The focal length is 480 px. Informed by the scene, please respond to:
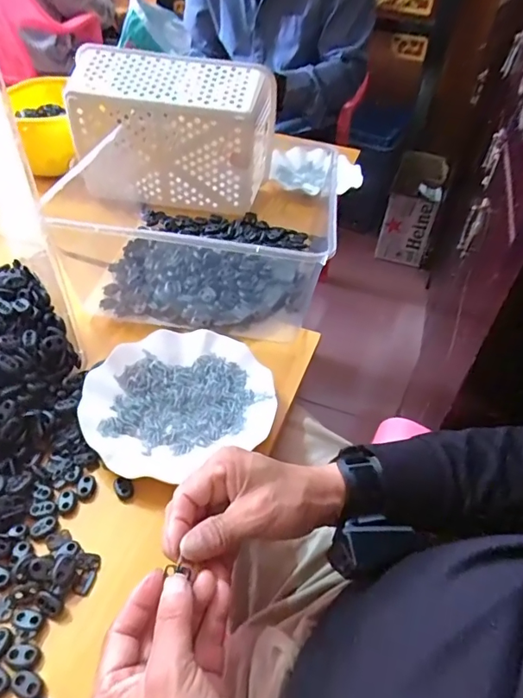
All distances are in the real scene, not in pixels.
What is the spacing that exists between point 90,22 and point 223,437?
6.211 feet

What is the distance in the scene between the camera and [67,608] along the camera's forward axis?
0.350 metres

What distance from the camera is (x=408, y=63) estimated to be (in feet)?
4.773

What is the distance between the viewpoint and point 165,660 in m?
0.262

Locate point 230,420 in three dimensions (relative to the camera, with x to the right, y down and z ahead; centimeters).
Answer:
(-3.0, 6.9, 46.6)

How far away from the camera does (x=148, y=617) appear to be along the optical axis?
0.303 m

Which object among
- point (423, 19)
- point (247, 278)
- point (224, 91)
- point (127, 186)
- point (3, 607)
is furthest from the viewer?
point (423, 19)

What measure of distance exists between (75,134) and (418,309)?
1.041m

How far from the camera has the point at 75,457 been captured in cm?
43.1

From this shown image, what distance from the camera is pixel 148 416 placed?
0.467m

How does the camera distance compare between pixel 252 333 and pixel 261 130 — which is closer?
pixel 252 333

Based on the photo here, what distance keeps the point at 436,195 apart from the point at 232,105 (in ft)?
3.434

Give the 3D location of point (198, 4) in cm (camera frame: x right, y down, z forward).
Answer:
(-16.5, -89.4, 125.7)

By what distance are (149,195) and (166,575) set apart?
617mm

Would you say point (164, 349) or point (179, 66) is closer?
point (164, 349)

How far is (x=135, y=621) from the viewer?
30.1 cm

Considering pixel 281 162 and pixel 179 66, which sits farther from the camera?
pixel 281 162

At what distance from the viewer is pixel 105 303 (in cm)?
56.6

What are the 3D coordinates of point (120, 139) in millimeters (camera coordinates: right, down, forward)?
(-206, -306, 706)

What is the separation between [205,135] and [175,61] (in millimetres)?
116

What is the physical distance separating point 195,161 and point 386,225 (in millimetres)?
1015

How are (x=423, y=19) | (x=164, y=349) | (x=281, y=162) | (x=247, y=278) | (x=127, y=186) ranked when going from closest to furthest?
(x=164, y=349) < (x=247, y=278) < (x=127, y=186) < (x=281, y=162) < (x=423, y=19)

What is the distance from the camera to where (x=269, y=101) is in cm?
74.1
